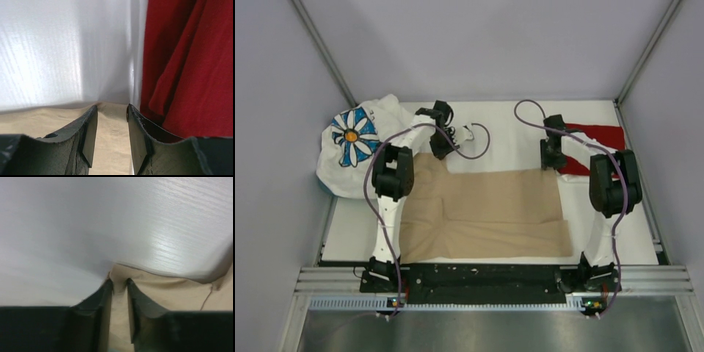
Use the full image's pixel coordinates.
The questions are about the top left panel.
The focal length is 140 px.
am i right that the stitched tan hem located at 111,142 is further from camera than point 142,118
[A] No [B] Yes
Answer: [B]
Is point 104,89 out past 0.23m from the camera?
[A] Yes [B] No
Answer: [B]
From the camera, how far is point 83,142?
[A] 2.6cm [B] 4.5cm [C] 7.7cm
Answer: [C]
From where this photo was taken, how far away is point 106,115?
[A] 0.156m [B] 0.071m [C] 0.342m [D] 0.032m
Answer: [A]
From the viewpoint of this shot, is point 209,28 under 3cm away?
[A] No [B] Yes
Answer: [A]
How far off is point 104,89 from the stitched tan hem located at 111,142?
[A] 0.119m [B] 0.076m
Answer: [B]
